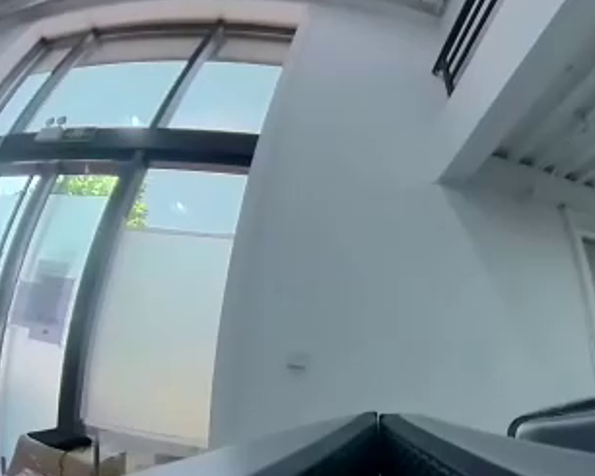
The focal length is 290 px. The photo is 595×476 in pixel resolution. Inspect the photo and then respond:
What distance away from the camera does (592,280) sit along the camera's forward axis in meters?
1.405

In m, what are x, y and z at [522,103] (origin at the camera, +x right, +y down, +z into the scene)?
(1.066, -0.715, 1.129)

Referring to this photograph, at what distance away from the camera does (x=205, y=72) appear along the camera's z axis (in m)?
2.695

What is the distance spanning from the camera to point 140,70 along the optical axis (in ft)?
8.983

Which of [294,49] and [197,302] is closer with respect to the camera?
[197,302]

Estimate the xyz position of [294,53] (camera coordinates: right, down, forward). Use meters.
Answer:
(-0.080, -1.534, 2.299)

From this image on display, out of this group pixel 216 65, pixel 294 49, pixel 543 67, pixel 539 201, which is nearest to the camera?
pixel 543 67

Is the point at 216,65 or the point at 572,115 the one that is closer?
the point at 572,115

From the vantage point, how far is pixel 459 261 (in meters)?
1.495

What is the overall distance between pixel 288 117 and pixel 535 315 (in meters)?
2.042

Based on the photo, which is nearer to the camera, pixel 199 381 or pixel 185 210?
pixel 199 381

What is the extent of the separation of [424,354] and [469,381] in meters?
0.290

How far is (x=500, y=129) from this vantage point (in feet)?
4.305

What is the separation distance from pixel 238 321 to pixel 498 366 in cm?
137.7

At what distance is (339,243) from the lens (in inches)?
60.66

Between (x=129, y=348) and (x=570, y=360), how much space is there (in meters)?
2.711

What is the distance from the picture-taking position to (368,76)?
7.147ft

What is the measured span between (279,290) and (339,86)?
5.256 feet

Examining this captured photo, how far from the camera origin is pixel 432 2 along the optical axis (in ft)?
8.584

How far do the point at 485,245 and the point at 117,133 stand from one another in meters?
2.781

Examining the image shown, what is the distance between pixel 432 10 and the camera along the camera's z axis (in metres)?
2.691

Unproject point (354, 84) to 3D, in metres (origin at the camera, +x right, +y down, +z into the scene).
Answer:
(0.395, -1.194, 2.126)

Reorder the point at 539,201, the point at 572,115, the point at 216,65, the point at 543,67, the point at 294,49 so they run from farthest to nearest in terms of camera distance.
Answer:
the point at 216,65 > the point at 294,49 > the point at 539,201 > the point at 572,115 > the point at 543,67
